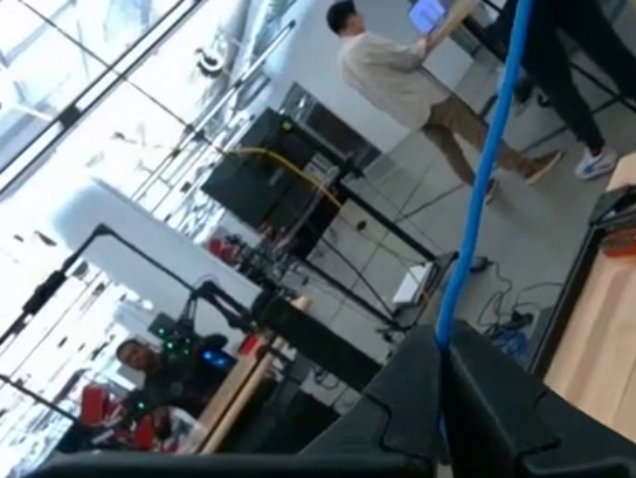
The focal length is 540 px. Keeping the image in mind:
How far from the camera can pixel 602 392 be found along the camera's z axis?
0.561 m

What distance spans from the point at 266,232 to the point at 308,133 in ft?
1.932

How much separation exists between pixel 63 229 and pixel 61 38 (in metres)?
1.207

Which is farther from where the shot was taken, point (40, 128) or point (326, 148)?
point (40, 128)

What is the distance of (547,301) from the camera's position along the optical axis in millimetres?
2138

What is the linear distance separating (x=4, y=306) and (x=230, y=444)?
194.2 cm

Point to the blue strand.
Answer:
(501, 116)

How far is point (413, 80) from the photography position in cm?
301.8

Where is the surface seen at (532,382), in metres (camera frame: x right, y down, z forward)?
(0.030, 0.020, 0.070)

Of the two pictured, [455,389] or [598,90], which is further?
[598,90]

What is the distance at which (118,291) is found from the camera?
11.441 ft

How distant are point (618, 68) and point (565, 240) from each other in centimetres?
94.3

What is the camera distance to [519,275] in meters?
2.502

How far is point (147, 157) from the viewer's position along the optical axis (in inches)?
160.29

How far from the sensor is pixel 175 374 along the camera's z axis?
10.371ft

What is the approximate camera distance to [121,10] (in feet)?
12.414

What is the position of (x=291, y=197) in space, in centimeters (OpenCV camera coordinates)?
(-13.0, -22.0, 293.8)

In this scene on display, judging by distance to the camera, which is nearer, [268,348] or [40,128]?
[268,348]
